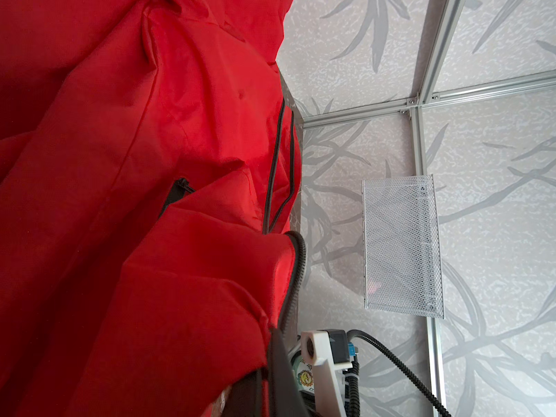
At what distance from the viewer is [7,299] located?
0.103 m

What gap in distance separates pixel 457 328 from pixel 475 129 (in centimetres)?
54.6

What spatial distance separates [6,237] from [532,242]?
0.963 meters

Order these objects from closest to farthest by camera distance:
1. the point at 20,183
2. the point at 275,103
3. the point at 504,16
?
the point at 20,183 < the point at 275,103 < the point at 504,16

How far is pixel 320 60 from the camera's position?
0.659 metres

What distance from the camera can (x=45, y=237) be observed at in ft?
0.377

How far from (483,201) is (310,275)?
1.779 feet

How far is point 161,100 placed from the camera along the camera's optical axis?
0.213m

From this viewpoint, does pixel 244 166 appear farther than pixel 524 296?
No

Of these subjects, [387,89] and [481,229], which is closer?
[481,229]

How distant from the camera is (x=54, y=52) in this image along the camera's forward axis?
0.485 ft

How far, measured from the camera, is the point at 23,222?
0.360 feet

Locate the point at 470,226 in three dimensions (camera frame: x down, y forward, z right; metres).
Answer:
(0.048, 0.700, 0.548)

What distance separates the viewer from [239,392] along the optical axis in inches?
2.57

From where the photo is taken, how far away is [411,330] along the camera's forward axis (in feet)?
2.293

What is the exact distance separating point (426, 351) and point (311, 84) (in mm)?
806

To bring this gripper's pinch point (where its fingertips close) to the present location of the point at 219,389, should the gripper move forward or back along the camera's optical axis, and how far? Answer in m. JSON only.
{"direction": "back", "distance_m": 0.026}

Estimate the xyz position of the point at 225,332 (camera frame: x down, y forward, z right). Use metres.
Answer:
(0.040, 0.080, -0.018)

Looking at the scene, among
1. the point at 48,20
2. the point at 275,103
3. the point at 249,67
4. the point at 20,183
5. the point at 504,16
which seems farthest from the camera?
the point at 504,16

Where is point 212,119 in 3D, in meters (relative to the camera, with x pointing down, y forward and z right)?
(-0.098, 0.272, -0.078)

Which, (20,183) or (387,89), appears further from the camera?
(387,89)

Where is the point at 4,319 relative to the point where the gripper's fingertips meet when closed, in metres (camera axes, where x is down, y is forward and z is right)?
(-0.002, 0.008, -0.122)

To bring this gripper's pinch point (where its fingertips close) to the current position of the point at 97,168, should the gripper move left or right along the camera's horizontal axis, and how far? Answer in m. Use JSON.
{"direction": "left", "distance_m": 0.106}

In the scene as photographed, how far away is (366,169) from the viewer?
830 mm

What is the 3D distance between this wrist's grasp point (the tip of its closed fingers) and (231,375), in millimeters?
27

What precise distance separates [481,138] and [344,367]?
2.605 feet

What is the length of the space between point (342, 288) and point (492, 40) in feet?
2.373
